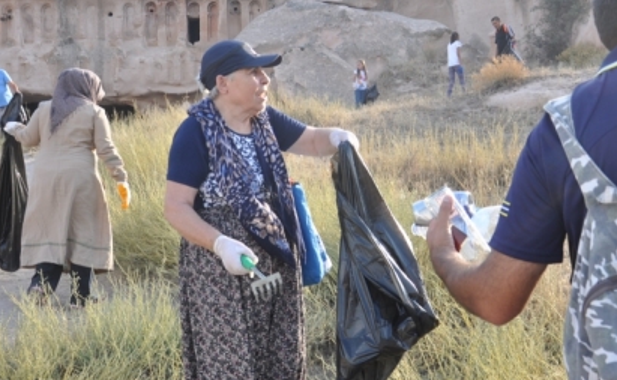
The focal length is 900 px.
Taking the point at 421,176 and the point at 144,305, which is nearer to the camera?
the point at 144,305

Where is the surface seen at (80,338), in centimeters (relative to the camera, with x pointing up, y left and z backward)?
(-76, 116, -458)

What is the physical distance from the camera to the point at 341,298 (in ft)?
8.96

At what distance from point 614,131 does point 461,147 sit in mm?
7593

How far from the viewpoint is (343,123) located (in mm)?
12944

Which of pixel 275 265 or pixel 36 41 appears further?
pixel 36 41

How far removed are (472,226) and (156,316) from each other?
265 centimetres

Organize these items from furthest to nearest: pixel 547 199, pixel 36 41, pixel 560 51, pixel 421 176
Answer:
1. pixel 36 41
2. pixel 560 51
3. pixel 421 176
4. pixel 547 199

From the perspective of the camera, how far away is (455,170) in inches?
345

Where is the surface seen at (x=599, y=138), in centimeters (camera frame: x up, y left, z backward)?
(8, -48, -147)

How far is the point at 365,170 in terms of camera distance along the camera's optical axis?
117 inches

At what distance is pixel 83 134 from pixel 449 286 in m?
4.28

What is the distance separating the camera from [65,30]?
25946 mm

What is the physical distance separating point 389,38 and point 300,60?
2459mm

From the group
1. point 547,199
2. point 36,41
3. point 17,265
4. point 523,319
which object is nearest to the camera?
point 547,199

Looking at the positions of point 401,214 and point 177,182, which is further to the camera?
point 401,214

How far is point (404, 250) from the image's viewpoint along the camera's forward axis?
9.27 feet

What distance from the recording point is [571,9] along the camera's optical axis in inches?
791

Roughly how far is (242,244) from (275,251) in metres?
0.20

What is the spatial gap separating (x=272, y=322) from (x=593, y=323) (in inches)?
72.4

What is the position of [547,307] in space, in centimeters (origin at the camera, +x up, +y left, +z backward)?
(-56, -114, -428)

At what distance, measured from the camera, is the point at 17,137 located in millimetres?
5798

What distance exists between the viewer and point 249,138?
313cm
